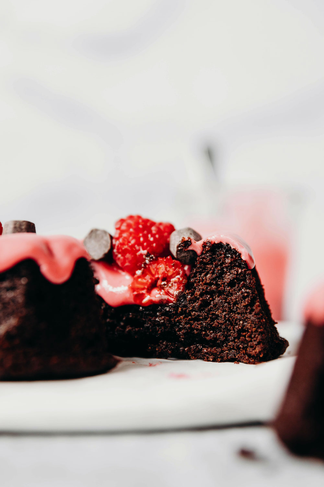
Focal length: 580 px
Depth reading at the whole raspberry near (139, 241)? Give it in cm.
18.2
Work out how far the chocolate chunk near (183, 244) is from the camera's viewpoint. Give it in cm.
18.2
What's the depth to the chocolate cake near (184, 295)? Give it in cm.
18.3
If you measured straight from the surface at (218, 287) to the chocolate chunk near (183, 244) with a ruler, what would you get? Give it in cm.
1.7
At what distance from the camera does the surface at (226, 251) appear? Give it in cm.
18.1
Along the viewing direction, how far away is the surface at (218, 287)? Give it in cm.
18.1
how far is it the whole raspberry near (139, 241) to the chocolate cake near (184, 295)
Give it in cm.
2.2
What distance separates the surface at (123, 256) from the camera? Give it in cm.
18.3
